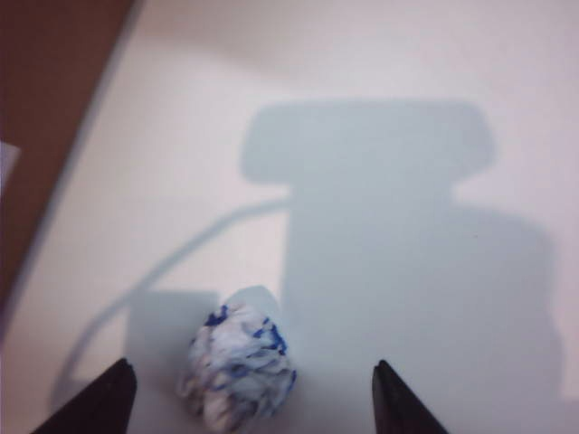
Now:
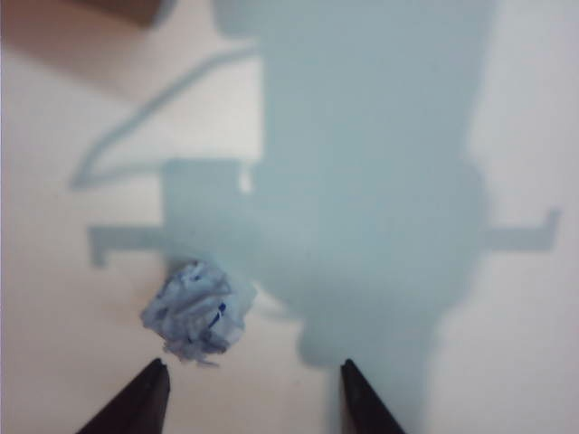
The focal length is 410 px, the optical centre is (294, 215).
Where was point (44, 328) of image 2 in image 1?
out of view
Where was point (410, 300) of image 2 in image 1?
out of view
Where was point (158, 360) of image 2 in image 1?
on the gripper
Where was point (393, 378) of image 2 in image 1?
out of view
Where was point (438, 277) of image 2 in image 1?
out of view
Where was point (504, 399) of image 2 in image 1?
out of view
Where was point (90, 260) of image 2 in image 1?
out of view
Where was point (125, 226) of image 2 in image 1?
out of view
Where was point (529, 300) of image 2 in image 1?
out of view
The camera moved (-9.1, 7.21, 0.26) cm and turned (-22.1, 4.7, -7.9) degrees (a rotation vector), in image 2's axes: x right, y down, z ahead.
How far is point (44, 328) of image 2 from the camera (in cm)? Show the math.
In image 1: out of view, so can't triangulate
Depth ≈ 18.1 cm
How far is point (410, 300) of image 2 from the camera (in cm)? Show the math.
In image 1: out of view, so can't triangulate
Depth ≈ 18.0 cm
